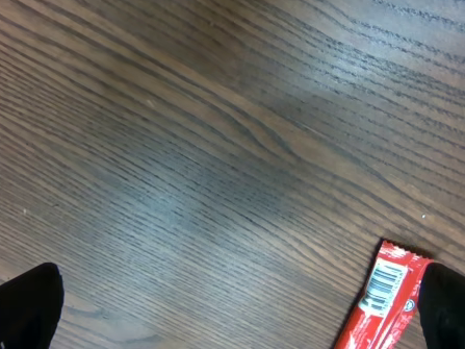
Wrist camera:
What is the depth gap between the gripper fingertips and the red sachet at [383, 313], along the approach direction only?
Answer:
6.5 centimetres.
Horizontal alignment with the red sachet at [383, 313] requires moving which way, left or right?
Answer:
Right.
